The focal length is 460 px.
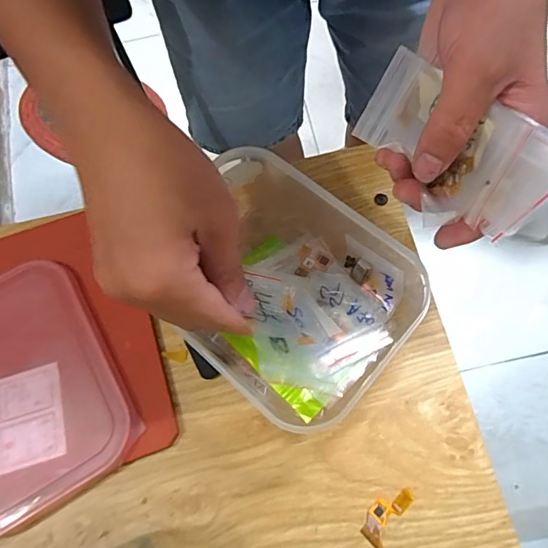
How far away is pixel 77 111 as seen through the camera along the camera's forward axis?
0.225m

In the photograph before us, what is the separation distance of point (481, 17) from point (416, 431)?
9.61 inches

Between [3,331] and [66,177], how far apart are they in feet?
3.448

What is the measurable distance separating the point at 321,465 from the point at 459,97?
23.5 cm

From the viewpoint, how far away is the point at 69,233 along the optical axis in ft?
1.240

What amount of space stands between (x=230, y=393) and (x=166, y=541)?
9.8 cm

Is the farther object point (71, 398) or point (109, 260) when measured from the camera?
point (71, 398)

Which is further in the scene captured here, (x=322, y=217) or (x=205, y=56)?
(x=205, y=56)

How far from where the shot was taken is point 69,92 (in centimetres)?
22.6

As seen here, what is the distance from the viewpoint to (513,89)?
22.8 cm

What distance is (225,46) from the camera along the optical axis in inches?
21.16

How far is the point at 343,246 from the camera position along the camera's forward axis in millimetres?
344

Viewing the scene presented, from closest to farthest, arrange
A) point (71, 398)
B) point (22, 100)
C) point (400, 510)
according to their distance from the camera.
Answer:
point (400, 510) < point (71, 398) < point (22, 100)

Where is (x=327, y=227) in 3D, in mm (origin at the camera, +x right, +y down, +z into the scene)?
(42, -36, 351)

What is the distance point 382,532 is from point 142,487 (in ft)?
0.516

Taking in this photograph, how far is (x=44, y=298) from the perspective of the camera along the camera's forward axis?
1.157 ft

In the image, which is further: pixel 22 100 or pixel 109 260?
pixel 22 100

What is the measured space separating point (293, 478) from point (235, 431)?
0.163ft

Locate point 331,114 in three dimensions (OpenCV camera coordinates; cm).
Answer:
(15.5, -42.7, 122.2)

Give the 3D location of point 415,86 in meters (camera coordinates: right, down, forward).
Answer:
(0.083, -0.109, 0.263)

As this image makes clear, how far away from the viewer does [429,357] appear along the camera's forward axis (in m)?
0.319

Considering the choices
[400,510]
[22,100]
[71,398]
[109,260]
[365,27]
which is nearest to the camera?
[109,260]

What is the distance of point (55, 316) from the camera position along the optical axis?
0.348m
